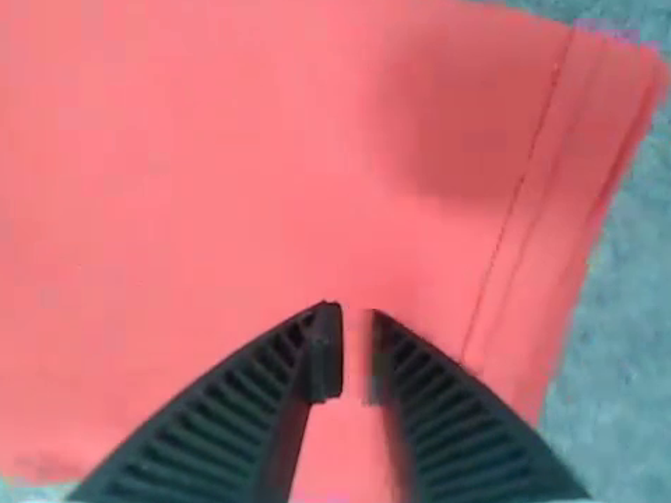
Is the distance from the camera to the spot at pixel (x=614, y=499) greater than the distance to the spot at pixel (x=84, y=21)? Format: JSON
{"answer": true}

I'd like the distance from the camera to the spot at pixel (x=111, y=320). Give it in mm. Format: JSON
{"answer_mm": 182}

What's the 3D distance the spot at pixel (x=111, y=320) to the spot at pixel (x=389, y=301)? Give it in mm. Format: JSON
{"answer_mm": 77}

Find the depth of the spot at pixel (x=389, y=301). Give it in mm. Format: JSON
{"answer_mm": 181}

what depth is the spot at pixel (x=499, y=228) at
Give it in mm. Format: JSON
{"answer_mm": 173}

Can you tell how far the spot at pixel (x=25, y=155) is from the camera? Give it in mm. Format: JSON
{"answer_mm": 176}

